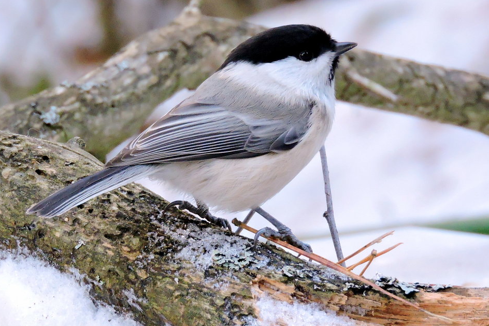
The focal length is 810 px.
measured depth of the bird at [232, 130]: 0.244 m.
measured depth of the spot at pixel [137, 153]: 0.231 m.
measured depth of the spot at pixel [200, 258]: 0.210 m.
